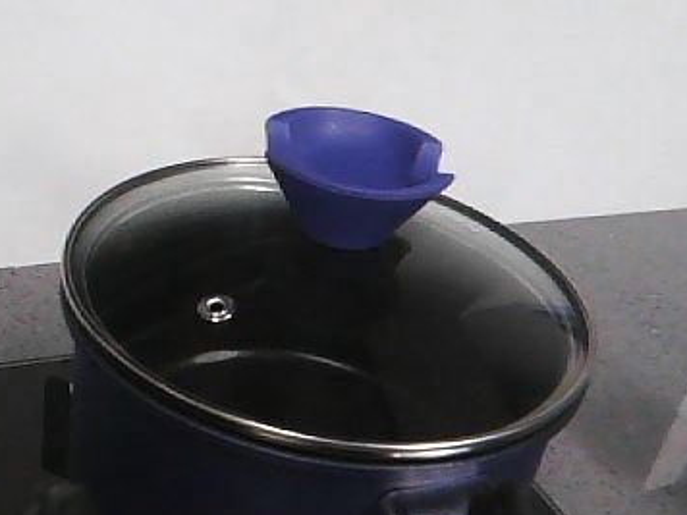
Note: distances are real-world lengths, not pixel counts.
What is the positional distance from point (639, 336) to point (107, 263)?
1.326 ft

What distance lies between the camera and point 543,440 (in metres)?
0.26

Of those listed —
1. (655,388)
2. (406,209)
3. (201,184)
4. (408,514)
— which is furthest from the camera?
(655,388)

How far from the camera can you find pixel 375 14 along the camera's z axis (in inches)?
22.46

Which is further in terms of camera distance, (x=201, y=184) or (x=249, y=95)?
(x=249, y=95)

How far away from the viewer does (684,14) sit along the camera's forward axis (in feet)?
2.26

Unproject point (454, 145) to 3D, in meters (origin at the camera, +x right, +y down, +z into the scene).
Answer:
(0.075, -0.076, 0.653)

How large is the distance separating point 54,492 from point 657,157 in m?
0.72

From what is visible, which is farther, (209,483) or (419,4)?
(419,4)

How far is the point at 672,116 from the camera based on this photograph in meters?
0.74

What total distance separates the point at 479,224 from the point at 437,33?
27.9 cm

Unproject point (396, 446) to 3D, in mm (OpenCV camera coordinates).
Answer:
(13, 47, 234)

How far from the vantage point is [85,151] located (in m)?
0.53

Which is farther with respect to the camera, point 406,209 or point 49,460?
point 49,460

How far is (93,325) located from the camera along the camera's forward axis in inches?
10.17

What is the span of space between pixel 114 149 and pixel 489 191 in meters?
0.28

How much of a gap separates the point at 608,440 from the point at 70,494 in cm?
44.0

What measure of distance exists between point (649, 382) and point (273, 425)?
38.1 centimetres

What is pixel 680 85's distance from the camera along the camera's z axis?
72.7cm

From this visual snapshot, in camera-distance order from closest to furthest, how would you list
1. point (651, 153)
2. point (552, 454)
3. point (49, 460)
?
point (49, 460) → point (552, 454) → point (651, 153)

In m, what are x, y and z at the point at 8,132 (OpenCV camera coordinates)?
(-0.178, -0.067, 0.500)

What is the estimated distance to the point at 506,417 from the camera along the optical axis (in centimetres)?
25.4

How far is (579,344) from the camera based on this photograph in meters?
0.29
